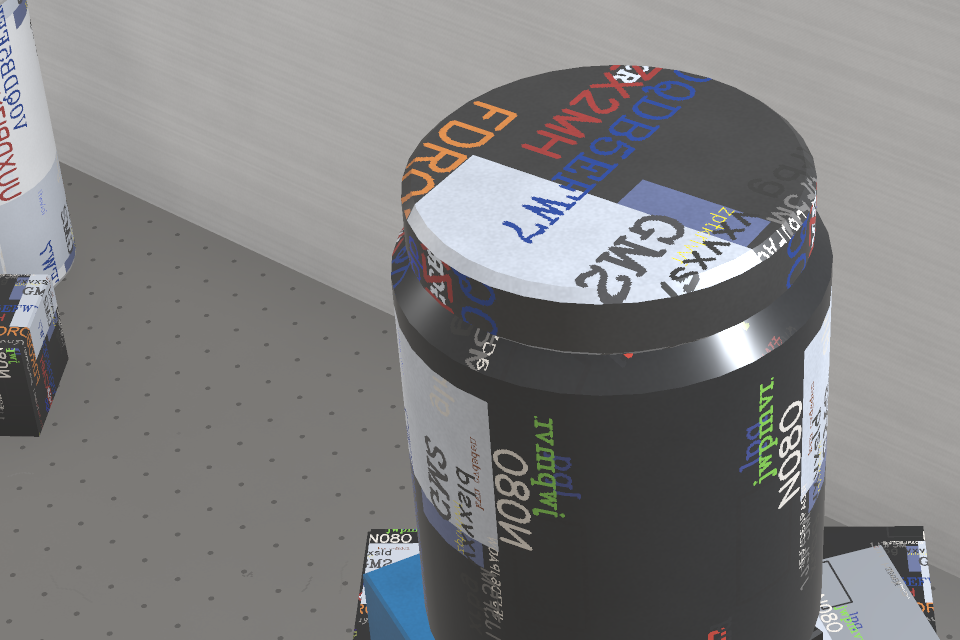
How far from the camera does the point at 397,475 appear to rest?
0.776 m

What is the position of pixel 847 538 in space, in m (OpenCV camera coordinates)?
(0.099, 0.059, 0.657)

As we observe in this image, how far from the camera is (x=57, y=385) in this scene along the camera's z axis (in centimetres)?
82.0

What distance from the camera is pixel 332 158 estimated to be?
2.684 ft

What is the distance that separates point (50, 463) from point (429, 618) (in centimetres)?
30.5

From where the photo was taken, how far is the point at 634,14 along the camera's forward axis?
69.1 cm

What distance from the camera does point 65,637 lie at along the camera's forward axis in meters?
0.727

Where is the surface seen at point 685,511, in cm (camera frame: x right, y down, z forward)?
(3.8, 3.6, 45.6)

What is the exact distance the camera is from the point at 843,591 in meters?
0.614

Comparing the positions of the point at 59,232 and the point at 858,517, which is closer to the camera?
the point at 858,517

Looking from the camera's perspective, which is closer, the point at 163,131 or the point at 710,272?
the point at 710,272

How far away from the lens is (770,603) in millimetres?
484

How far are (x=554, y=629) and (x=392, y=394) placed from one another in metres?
0.336

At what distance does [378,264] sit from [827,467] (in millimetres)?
180

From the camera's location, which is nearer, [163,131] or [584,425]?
[584,425]

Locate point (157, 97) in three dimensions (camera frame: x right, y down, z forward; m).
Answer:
(-0.114, -0.079, 0.867)

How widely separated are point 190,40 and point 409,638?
32.3 cm

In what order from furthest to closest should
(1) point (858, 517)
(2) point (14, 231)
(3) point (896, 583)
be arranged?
(2) point (14, 231), (1) point (858, 517), (3) point (896, 583)

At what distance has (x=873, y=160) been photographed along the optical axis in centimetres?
66.0

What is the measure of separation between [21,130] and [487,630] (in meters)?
0.387

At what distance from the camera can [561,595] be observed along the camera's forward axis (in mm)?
470

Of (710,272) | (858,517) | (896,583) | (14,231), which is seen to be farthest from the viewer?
(14,231)

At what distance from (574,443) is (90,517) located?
35.4 cm
